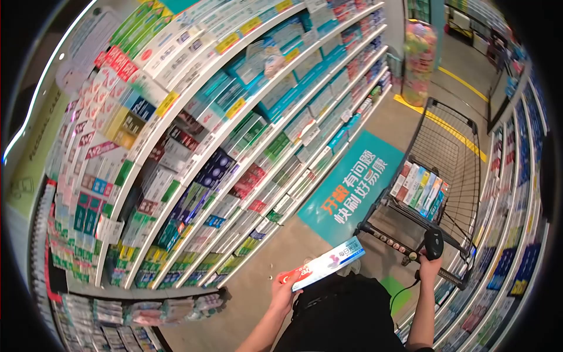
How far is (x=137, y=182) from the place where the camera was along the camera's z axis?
65.4 centimetres

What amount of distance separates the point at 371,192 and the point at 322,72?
3.397ft

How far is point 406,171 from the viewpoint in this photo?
819 millimetres

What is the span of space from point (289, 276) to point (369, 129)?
154.7 cm

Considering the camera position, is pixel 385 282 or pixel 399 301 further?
pixel 385 282

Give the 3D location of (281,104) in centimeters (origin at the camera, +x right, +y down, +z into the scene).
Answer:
(0.8, -34.8, 82.1)

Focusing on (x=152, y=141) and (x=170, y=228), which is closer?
(x=152, y=141)

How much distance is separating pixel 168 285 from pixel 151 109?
1.244 meters

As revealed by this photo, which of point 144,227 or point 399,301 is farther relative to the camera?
point 399,301

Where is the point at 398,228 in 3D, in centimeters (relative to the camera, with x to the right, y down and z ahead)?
(96.4, 41.4, 119.9)

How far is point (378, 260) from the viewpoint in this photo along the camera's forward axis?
1166mm

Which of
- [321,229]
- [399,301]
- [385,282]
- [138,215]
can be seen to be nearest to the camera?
[138,215]

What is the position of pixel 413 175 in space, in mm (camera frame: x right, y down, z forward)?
(738, -12, 803)

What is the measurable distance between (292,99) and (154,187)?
0.742 meters

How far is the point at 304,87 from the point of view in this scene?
82.7 cm

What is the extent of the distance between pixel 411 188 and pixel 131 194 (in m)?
1.455

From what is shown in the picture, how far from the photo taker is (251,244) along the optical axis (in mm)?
1377

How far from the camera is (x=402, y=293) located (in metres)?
0.707

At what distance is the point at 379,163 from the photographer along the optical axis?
1.427 meters

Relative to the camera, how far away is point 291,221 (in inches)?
60.50

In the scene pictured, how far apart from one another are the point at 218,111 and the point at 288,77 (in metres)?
0.360

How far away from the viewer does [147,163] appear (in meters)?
0.622

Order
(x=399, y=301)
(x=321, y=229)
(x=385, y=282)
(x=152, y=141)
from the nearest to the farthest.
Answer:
(x=152, y=141), (x=399, y=301), (x=385, y=282), (x=321, y=229)
